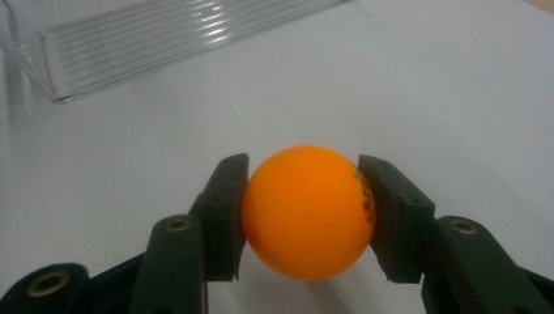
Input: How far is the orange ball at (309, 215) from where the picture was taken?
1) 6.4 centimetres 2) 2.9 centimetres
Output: 1
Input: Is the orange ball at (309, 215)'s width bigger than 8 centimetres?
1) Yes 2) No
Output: 2
